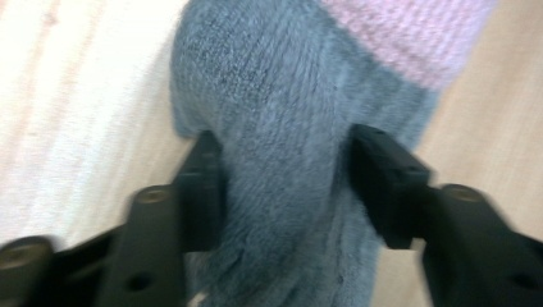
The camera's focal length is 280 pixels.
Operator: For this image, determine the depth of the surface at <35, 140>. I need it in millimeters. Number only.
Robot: 97
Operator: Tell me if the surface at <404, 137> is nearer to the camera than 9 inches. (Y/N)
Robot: Y
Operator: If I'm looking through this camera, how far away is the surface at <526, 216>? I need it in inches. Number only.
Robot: 5.2
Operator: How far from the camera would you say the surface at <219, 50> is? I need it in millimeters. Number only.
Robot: 83
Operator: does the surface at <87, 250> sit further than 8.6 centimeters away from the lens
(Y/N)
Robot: N
